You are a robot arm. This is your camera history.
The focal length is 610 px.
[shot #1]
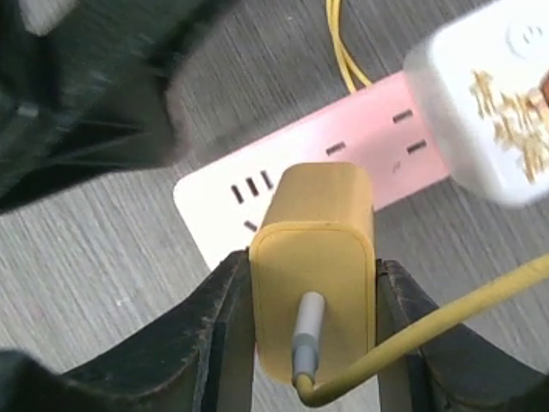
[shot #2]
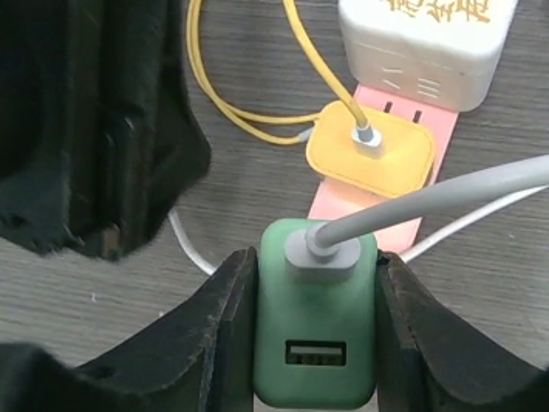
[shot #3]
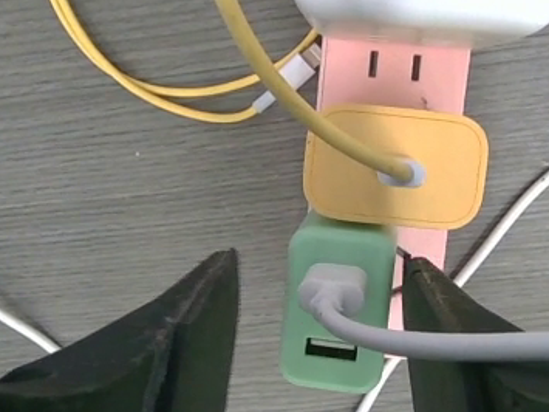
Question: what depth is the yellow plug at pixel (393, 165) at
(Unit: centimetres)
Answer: approx. 13 cm

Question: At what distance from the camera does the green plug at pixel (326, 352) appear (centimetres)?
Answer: approx. 15 cm

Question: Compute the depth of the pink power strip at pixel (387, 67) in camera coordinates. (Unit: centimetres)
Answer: approx. 18 cm

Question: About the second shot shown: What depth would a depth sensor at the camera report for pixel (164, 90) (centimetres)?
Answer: approx. 19 cm

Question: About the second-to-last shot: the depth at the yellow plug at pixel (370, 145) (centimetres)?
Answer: approx. 19 cm

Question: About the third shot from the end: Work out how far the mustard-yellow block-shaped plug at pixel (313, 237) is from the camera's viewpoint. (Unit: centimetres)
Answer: approx. 13 cm

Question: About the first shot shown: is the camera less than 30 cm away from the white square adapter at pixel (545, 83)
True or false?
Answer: true

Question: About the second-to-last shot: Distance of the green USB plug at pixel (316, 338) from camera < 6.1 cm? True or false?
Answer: false

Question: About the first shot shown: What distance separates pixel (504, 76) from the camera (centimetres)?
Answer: approx. 16 cm

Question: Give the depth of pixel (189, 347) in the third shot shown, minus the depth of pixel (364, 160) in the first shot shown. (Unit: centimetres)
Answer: -13 cm

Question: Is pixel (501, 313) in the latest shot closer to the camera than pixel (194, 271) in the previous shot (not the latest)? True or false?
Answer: true

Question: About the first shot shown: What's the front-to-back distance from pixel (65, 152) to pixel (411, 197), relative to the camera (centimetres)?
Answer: approx. 10 cm

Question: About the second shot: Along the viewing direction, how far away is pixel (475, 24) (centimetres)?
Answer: approx. 19 cm

